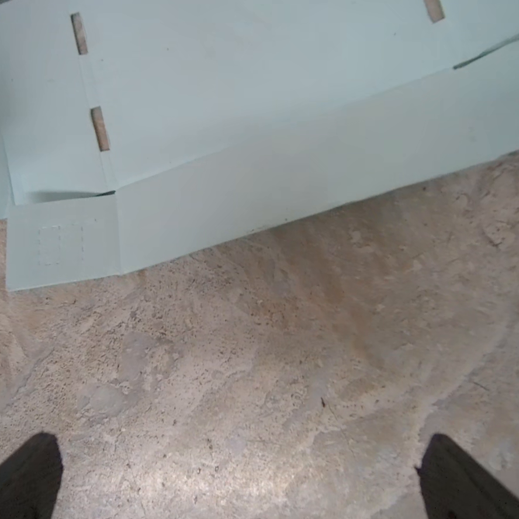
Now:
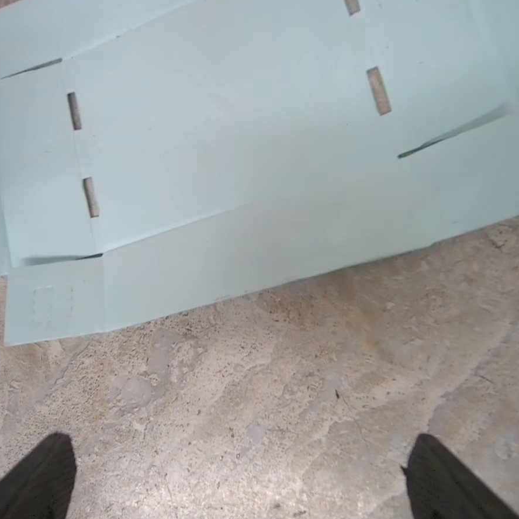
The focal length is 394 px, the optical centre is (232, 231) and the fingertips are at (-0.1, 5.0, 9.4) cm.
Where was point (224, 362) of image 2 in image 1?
[202, 368]
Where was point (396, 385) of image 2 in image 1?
[385, 392]
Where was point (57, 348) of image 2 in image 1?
[19, 353]
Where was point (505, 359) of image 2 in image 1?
[500, 364]
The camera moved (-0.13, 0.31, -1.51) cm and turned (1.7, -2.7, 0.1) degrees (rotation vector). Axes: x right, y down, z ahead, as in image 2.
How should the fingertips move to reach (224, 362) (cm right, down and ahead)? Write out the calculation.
In image 1: (202, 368)
Lens distortion: small
Corrected for the turn = (202, 368) rotated by (-1.7, 2.7, -0.1) degrees = (221, 381)
Shift in y = 381 - 362 = 19 px
Pixels from centre = 381 - 231 = 150 px
Depth = (focal length * move down - pixels from centre * move ahead) / shift = (394 * 0.31 - 150 * (-1.51)) / 19 = (122.14 - (-226.5)) / 19 = 348.64 / 19 = 18.3 cm
Right of the camera ~ -0.4 cm
Down from the camera ~ 5.7 cm
From the fingertips = (right, down, depth) - fingertips = (-0.4, 5.7, 18.3) - (-0.1, 5.0, 9.4) = (-0.3, 0.7, 8.9) cm
Between the fingers? no
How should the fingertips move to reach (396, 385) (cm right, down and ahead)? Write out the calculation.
In image 1: (385, 392)
Lens distortion: small
Corrected for the turn = (385, 392) rotated by (-1.7, 2.7, -0.1) degrees = (409, 409)
Shift in y = 409 - 385 = 24 px
Pixels from centre = 409 - 231 = 178 px
Depth = (focal length * move down - pixels from centre * move ahead) / shift = (394 * 0.31 - 178 * (-1.51)) / 24 = (122.14 - (-268.78)) / 24 = 390.92 / 24 = 16.3 cm
Right of the camera ~ 6.8 cm
Down from the camera ~ 5.9 cm
From the fingertips = (right, down, depth) - fingertips = (6.8, 5.9, 16.3) - (-0.1, 5.0, 9.4) = (6.9, 0.9, 6.9) cm
Between the fingers? no
